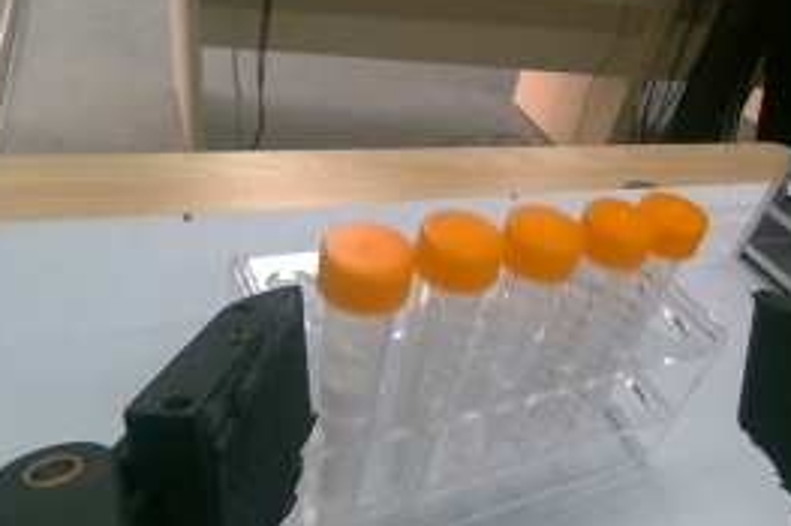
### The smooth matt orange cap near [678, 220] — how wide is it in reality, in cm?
approx. 1.6 cm

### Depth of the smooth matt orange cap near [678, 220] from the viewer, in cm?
approx. 18.5 cm

